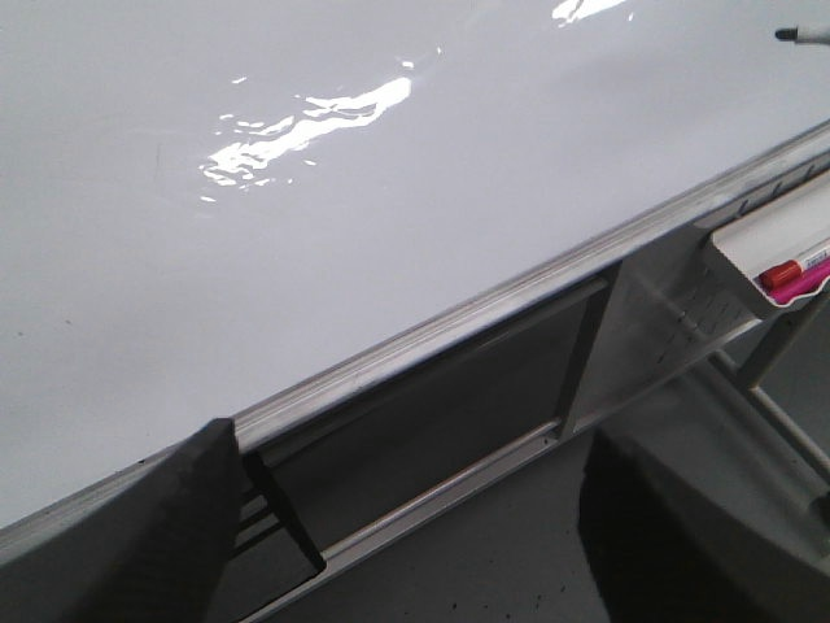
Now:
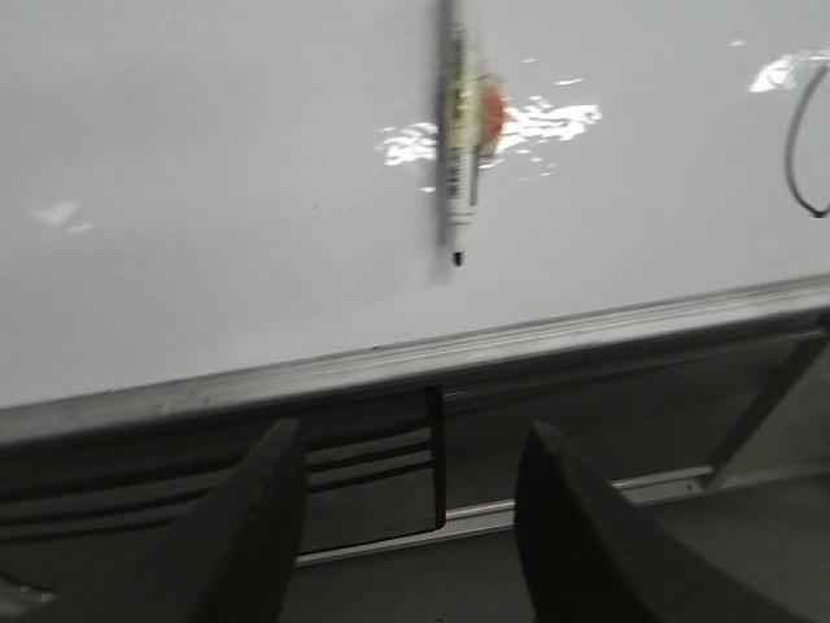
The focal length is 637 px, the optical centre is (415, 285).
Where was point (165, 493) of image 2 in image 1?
out of view
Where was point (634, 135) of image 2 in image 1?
[351, 164]
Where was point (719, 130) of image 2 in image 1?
[432, 139]
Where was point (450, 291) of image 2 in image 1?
[207, 374]
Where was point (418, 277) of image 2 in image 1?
[164, 371]
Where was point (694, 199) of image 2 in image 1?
[430, 210]
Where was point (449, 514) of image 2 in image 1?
[328, 553]
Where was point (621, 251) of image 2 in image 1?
[376, 280]
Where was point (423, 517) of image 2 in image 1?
[297, 570]
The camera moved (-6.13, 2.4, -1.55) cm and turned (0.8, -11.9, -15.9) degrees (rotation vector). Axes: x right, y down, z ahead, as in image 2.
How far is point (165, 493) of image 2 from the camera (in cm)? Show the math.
Same point in image 1: out of view, so can't triangulate
Depth ~ 47.5 cm
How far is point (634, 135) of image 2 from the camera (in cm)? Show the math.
Same point in image 1: (351, 164)
Lens distortion: small
Without the rotation = (351, 164) rotated by (-0.8, 11.9, 15.9) degrees = (517, 178)
Parallax in x = 517 - 634 = -117 px
Pixels from centre = 517 - 415 = 102 px
Depth = (focal length * move right - pixels from centre * move ahead) / parallax = (637 * (-6.13) - 102 * (-1.55)) / (-117) = (-3904.81 - (-158.1)) / (-117) = -3746.71 / (-117) = 32.0 cm
